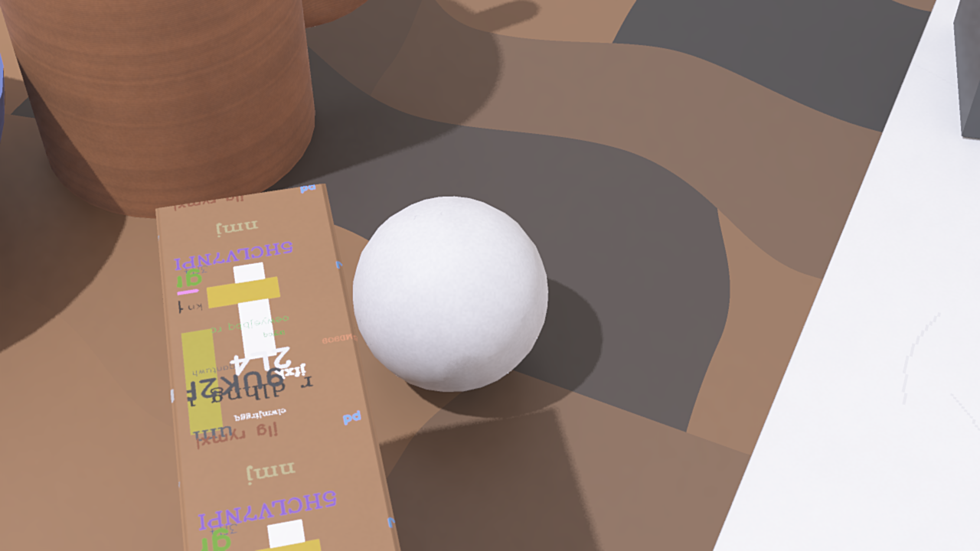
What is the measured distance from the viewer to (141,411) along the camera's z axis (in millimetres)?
313

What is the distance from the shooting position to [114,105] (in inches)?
12.91

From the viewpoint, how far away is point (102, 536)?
291 mm

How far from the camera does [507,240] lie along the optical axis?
295mm

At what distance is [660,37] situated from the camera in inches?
15.96

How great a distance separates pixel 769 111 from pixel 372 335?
145 millimetres

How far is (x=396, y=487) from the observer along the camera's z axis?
29.9 centimetres

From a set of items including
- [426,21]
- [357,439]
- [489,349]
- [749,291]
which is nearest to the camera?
[357,439]

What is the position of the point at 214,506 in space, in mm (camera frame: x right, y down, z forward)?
(-38, 32, 195)

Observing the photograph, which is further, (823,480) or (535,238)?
(535,238)

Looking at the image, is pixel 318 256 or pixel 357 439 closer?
pixel 357 439

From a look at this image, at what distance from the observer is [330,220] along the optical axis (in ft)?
0.768

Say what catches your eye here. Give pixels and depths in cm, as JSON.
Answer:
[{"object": "ball", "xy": [450, 294], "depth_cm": 28.7}]

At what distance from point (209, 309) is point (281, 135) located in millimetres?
143

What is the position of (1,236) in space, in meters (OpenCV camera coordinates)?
(-0.122, -0.010, 0.350)

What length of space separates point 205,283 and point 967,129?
23.2cm

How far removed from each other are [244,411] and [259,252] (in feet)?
0.107

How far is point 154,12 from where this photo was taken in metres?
0.310
